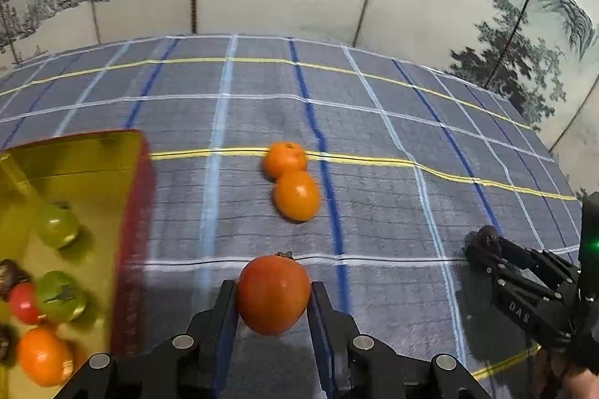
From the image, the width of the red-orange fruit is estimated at 2.9 centimetres.
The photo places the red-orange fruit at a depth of 10.1 centimetres.
